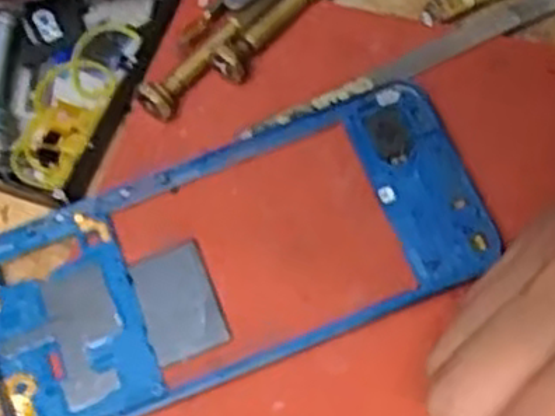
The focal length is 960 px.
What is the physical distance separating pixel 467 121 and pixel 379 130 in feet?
0.095

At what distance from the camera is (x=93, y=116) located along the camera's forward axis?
336 mm

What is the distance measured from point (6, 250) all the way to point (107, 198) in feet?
0.117

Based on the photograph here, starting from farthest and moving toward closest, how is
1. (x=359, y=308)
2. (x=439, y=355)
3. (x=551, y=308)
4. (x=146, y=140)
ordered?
(x=146, y=140) > (x=359, y=308) > (x=439, y=355) > (x=551, y=308)

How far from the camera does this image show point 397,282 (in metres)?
0.293

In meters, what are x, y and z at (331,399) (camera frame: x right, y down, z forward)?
(0.016, 0.057, 0.282)

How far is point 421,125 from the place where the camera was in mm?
310

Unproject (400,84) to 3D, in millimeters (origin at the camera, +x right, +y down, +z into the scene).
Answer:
(41, -41, 317)

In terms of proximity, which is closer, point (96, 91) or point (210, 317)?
point (210, 317)

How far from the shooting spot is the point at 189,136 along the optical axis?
0.324 meters

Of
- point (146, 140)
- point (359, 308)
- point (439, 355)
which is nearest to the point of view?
point (439, 355)

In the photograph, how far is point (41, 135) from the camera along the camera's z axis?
1.097 feet

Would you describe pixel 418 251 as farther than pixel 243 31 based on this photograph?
No

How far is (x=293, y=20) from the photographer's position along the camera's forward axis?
1.096ft

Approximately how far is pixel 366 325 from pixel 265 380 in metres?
0.035

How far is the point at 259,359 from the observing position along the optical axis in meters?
0.290

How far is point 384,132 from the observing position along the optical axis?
1.021ft

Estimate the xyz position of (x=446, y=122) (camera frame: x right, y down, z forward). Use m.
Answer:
(0.055, -0.028, 0.311)

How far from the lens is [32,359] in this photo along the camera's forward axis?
0.297 meters

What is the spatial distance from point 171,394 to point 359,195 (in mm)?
86

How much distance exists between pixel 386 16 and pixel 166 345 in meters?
0.138

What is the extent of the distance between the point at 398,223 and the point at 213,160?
0.064 m
